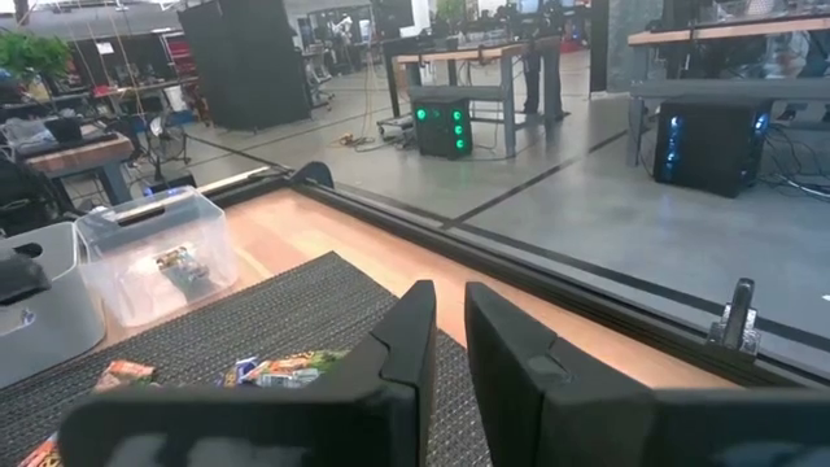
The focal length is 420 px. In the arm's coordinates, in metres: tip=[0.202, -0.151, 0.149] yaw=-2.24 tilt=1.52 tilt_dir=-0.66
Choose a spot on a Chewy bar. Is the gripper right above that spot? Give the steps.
Chewy bar: at (139, 375)
Where the gripper would land: below the image
Offset right in the image ≈ -0.256 m
Offset up in the image ≈ 0.169 m
Image right, in the arm's axes = (cos(yaw), sin(yaw)) = (cos(-2.24), sin(-2.24)) = (-0.620, -0.784)
Image up, in the arm's axes = (-sin(yaw), cos(yaw)) = (0.784, -0.620)
Move = offset right × image right + offset up × image up = -0.256 × (-0.620, -0.784) + 0.169 × (0.784, -0.620) = (0.291, 0.096) m
New position = tip + move = (0.202, -0.151) + (0.291, 0.096) = (0.493, -0.055) m
Length of the move = √(0.291² + 0.096²) = 0.306 m
Lined up (within 0.02 m)? 0.306 ≥ 0.02, so no
